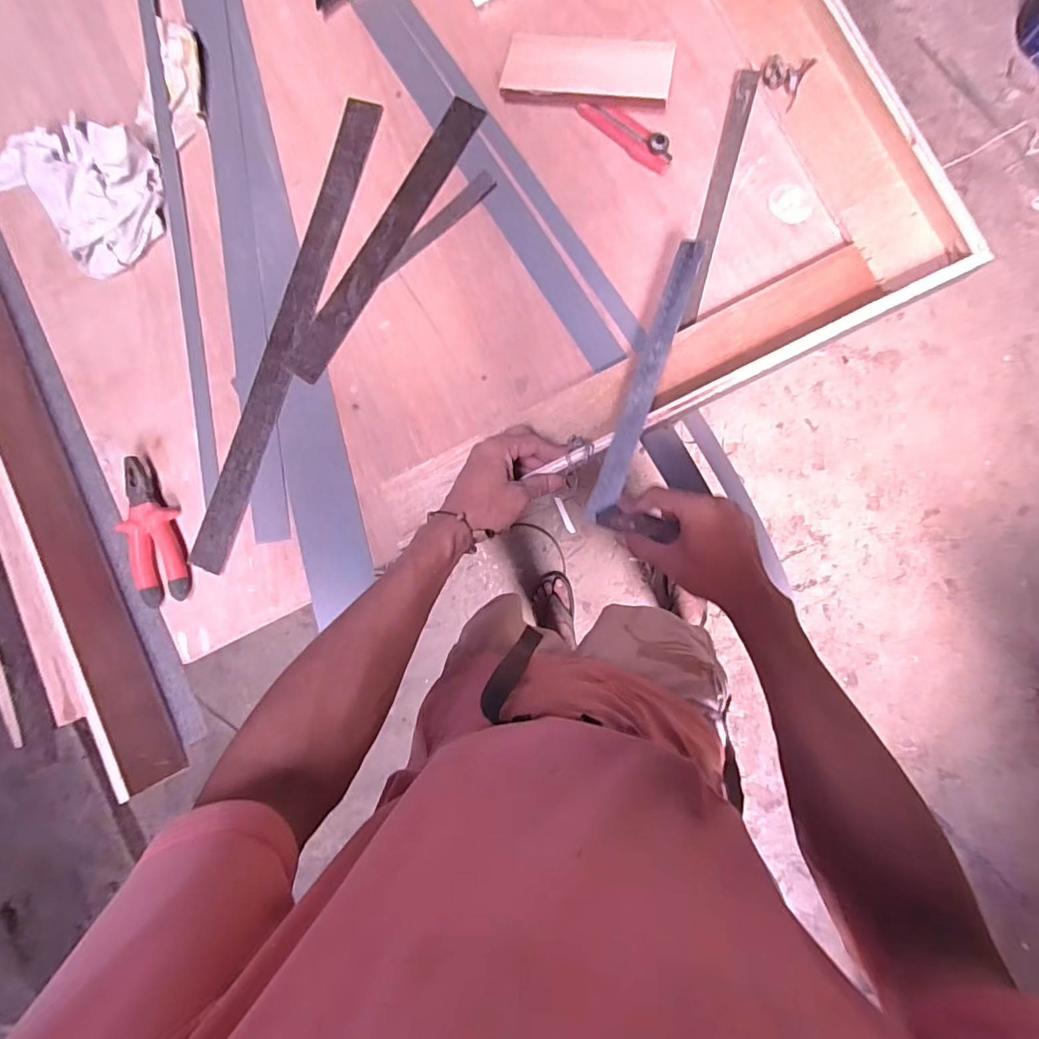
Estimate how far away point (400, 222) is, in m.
0.598
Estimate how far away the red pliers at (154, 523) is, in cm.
60.4
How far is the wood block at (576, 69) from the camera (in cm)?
57.6
